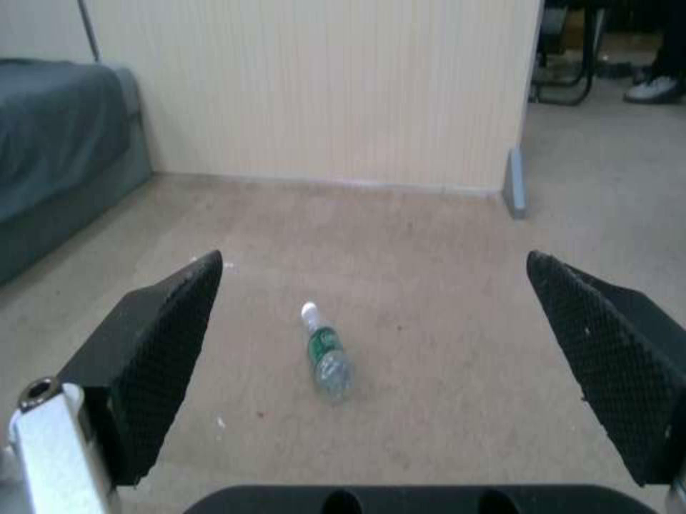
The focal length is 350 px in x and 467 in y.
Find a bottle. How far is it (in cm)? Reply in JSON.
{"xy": [332, 366], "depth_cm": 51.8}
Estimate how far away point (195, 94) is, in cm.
113.8
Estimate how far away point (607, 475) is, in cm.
45.4
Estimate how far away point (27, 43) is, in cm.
116.0
